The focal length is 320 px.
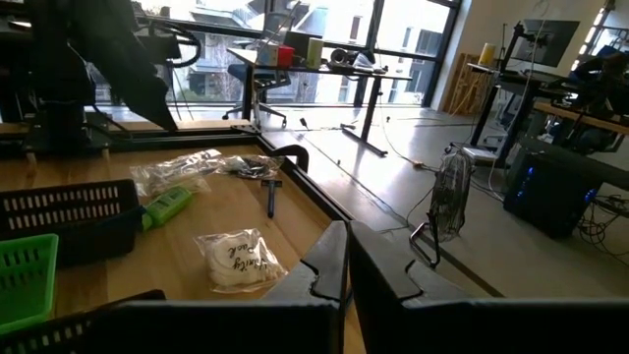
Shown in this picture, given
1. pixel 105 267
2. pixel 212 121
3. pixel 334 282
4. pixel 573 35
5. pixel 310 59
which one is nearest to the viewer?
pixel 334 282

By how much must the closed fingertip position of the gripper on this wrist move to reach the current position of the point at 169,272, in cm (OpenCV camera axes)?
(-19.0, 9.6, 26.5)

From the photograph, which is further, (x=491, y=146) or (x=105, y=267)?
(x=491, y=146)

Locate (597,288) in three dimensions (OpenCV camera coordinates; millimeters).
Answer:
(1666, 679, 1895)

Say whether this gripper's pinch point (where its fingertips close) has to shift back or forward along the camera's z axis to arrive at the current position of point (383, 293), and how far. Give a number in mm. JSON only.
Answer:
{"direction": "back", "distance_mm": 42}

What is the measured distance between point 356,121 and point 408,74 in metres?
1.51

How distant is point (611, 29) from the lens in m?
3.58

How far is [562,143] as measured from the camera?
275.8 centimetres

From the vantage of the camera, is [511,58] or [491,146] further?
[491,146]

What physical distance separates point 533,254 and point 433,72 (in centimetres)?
375.4

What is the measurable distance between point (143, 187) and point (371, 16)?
4287mm

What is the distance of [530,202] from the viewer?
8.317ft

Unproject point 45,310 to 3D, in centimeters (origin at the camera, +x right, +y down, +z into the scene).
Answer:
(-21.7, 10.5, 24.7)

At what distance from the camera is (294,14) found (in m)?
3.49

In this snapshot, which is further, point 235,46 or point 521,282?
point 235,46

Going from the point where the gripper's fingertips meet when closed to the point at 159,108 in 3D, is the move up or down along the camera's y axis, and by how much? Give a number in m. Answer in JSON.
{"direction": "up", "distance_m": 0.115}

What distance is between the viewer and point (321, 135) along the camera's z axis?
3.56 meters

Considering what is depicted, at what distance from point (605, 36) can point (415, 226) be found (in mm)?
3581

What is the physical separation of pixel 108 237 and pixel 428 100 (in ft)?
18.11

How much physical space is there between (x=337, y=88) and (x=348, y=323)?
4125 millimetres

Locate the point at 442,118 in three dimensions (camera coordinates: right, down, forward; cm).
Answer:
(197.3, -93.6, 512.7)

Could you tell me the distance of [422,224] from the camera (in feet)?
7.16

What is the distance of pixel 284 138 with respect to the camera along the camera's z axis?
3254mm

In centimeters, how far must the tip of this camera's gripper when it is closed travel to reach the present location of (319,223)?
41.5

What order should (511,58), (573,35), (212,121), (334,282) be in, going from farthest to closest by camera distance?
(511,58) > (573,35) > (212,121) > (334,282)

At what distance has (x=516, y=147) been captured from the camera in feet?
10.94

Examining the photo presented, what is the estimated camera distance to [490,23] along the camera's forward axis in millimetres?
4717
